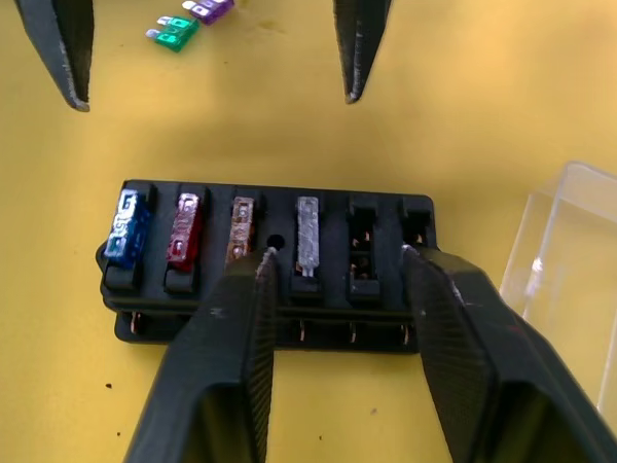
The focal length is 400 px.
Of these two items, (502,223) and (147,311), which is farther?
(502,223)

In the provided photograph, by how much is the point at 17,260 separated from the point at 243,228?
7.5 cm

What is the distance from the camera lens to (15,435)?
105mm

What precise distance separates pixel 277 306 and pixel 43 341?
71mm

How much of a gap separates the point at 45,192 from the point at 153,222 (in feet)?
0.167

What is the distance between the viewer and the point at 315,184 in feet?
0.464

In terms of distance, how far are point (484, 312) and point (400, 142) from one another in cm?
9.5

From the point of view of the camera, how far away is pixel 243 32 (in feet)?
0.550

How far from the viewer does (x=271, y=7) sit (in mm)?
174

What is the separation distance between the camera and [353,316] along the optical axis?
105 millimetres

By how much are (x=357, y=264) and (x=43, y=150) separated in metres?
0.116

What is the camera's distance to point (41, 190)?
0.434 ft

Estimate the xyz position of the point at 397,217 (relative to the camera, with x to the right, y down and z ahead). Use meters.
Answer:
(0.025, -0.004, 0.112)

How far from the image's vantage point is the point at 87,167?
0.137 meters

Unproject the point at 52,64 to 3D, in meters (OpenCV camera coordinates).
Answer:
(-0.059, -0.039, 0.091)

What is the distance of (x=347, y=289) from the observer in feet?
0.342

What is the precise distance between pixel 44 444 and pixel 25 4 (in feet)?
0.352

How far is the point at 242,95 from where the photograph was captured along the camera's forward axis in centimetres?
15.5

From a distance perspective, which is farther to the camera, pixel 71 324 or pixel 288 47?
pixel 288 47

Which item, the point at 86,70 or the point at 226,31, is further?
the point at 226,31

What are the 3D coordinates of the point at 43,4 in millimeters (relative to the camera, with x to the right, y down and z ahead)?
(-58, -49, 85)
